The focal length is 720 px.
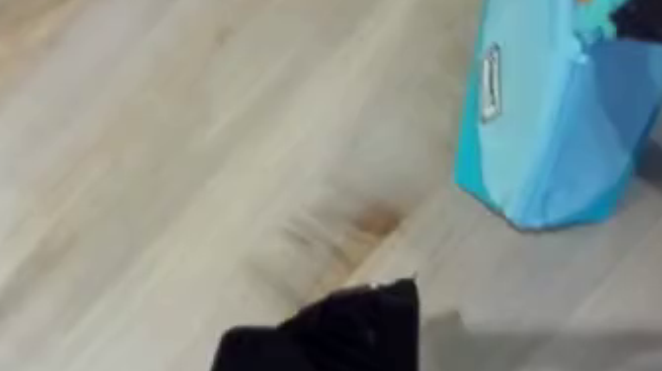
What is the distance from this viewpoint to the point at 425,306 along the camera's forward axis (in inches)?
13.52

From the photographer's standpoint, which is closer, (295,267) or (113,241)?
(295,267)

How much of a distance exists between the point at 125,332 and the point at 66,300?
0.127 feet

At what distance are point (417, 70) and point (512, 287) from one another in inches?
4.89

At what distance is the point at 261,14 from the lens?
41.1 centimetres

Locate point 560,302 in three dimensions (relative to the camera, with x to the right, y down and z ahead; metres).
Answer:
(0.109, 0.055, 0.327)

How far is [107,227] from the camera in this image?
400 millimetres

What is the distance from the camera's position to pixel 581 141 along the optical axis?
0.276 metres

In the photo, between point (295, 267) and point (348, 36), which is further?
point (348, 36)

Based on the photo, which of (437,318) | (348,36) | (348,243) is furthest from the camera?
(348,36)

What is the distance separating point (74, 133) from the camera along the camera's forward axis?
16.57 inches

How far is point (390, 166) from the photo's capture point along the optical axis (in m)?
0.368

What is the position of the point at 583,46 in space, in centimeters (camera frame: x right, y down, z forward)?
(9.2, -5.1, 25.8)

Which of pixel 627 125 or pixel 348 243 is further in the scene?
pixel 348 243

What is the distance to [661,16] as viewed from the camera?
19.0 cm

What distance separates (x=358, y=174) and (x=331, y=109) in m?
0.039

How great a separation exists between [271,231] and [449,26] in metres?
0.142

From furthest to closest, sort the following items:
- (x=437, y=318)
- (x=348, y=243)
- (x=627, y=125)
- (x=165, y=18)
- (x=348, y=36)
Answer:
(x=165, y=18) > (x=348, y=36) > (x=348, y=243) > (x=437, y=318) > (x=627, y=125)

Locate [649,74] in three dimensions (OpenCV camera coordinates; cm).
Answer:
(13.3, -4.7, 29.2)

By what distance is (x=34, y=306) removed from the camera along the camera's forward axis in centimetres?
39.8

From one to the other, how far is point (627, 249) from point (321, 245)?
0.150 metres

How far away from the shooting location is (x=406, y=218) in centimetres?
35.9
